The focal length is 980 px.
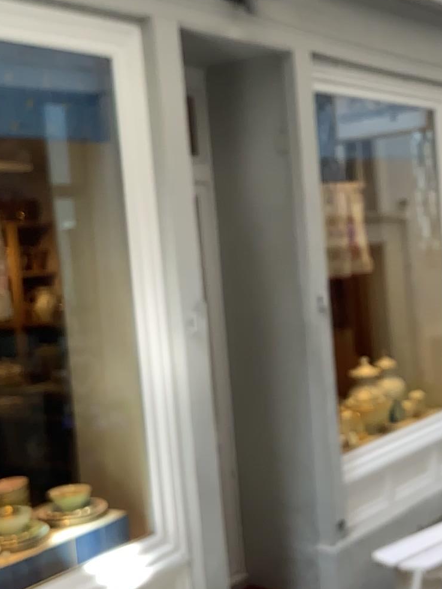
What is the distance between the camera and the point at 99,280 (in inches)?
150

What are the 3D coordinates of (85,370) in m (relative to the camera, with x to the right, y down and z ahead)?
(-0.53, 0.30, 3.88)

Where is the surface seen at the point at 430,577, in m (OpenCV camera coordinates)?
(0.96, 1.29, 4.39)

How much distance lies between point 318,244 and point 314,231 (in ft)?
0.23

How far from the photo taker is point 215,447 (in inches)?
182

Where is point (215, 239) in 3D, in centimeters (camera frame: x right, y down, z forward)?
(-2, -26, 470)

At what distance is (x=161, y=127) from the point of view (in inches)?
144

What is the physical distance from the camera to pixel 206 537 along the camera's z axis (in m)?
3.84

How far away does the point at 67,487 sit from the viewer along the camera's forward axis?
3.85 m

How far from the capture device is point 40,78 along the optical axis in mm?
3425

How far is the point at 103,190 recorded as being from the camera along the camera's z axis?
3763 millimetres

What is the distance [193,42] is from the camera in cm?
394

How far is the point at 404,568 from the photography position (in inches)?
172
